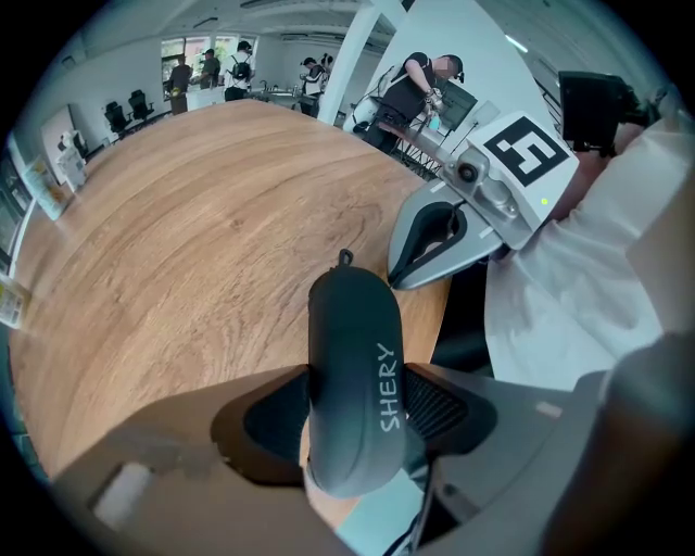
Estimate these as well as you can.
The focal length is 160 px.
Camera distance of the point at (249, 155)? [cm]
21.3 centimeters
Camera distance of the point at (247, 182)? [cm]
18.6 centimeters
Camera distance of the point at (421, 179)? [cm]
41.3 centimeters
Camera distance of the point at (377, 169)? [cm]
33.2 centimeters
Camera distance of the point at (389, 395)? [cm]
7.2 centimeters
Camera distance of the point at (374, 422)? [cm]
6.5 centimeters
